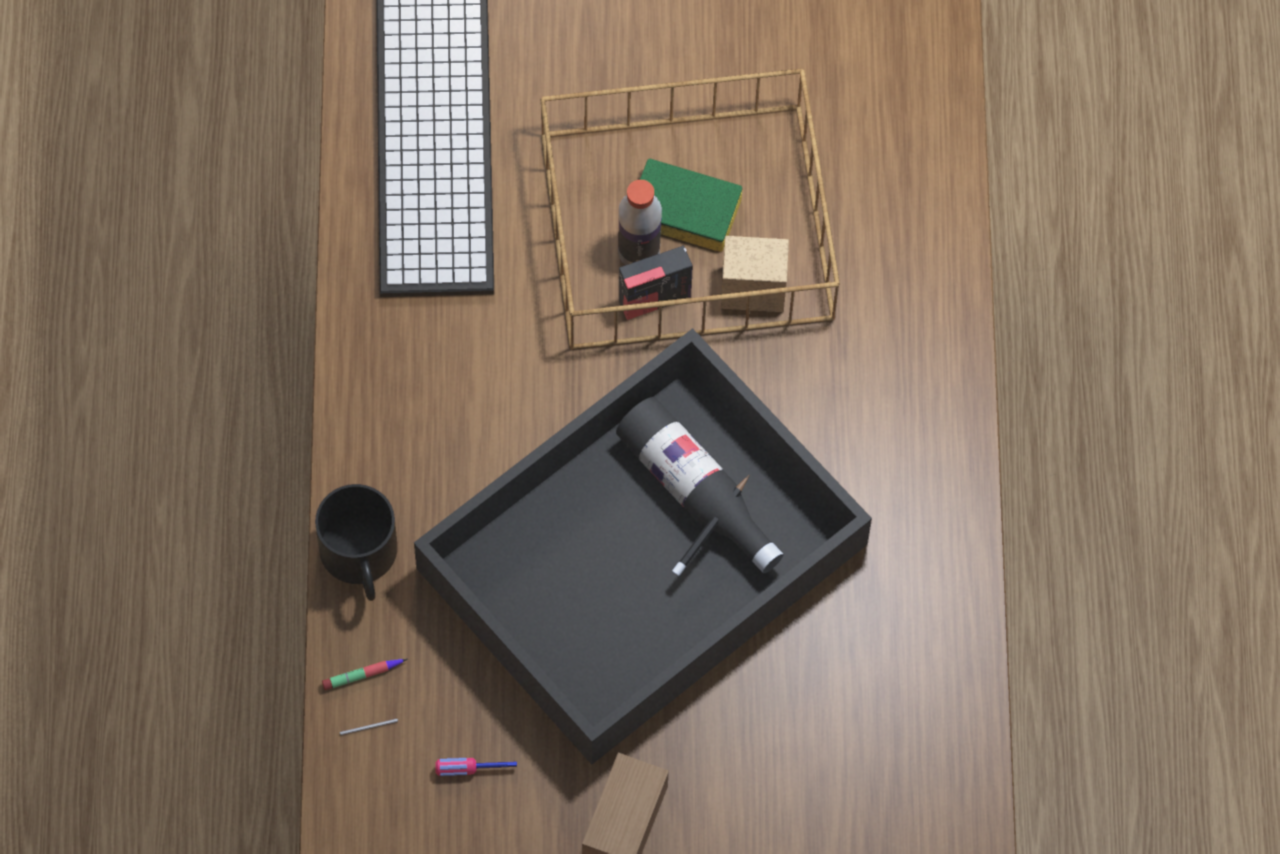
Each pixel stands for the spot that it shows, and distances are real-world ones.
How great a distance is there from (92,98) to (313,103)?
0.990ft

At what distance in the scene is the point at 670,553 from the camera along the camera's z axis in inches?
187.00

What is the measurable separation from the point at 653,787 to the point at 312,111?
1.59 meters

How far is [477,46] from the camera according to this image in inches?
196.60

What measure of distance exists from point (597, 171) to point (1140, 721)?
3.690 ft

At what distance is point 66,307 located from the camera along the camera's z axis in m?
5.75

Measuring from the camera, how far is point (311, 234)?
19.014 feet

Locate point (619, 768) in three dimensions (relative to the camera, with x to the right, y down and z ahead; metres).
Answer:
(-0.022, 0.365, 4.593)

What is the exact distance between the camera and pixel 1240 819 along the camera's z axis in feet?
17.95

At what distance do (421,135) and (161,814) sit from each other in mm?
1035

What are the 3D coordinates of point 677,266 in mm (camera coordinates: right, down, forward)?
(42, -179, 4805)

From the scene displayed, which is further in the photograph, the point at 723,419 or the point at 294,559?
the point at 294,559

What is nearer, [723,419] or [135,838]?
[723,419]

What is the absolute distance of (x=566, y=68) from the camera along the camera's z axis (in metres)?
5.00

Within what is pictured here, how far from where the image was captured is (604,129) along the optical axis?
4963 mm

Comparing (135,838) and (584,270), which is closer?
(584,270)

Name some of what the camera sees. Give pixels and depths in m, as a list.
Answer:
- bottle (694, 478): 4.723 m
- sponge (693, 204): 4.895 m

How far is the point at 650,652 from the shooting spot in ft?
15.43
